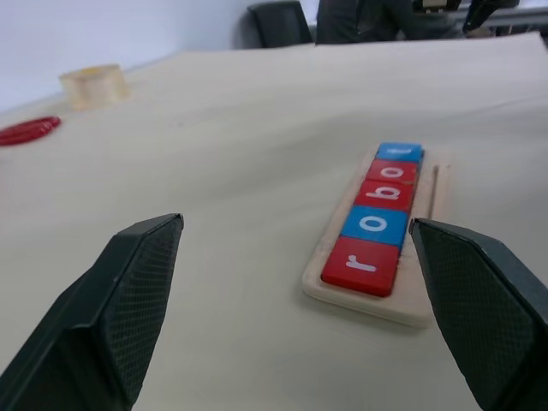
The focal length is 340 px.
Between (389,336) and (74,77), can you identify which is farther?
(74,77)

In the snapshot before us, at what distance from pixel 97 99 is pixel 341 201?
0.476m

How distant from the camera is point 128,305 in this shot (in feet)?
0.213

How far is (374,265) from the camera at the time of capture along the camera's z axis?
0.533 feet

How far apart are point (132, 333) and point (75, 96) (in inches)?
22.58

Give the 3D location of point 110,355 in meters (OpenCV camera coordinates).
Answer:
(-0.029, 0.026, 0.059)

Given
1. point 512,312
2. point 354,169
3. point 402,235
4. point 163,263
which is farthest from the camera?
point 354,169

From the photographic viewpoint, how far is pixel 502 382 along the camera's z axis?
6.2 cm

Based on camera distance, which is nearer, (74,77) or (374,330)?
(374,330)

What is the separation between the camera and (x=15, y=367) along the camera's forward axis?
0.053 m

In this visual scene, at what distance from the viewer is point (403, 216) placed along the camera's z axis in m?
0.193

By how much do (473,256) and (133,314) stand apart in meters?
0.072

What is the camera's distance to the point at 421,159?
25.4 centimetres

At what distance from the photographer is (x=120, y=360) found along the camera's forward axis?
0.205 ft

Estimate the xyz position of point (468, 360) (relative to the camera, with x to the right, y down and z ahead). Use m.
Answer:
(0.042, 0.033, 0.072)

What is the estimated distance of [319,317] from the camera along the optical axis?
15.3cm

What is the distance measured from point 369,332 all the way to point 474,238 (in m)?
0.083

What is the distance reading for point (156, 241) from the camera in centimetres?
8.0

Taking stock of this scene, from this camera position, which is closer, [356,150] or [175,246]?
[175,246]

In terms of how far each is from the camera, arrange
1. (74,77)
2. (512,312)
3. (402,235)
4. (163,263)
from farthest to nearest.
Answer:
(74,77), (402,235), (163,263), (512,312)

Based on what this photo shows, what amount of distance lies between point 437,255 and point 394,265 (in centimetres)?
7.6

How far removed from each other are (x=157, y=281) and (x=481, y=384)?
0.241 ft

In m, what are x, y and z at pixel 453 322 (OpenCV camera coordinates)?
(0.042, 0.027, 0.079)
